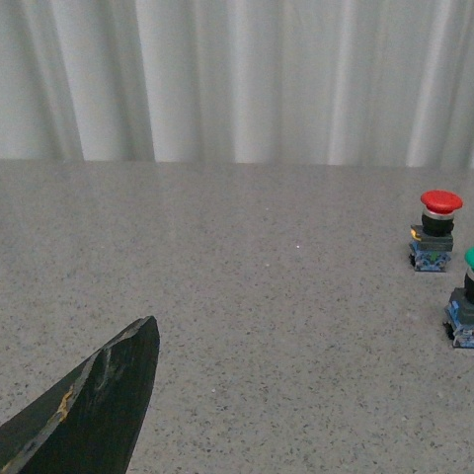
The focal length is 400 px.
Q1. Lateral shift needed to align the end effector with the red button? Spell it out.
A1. Fourteen centimetres right.

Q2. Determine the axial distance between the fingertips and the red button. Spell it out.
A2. Twenty-five centimetres.

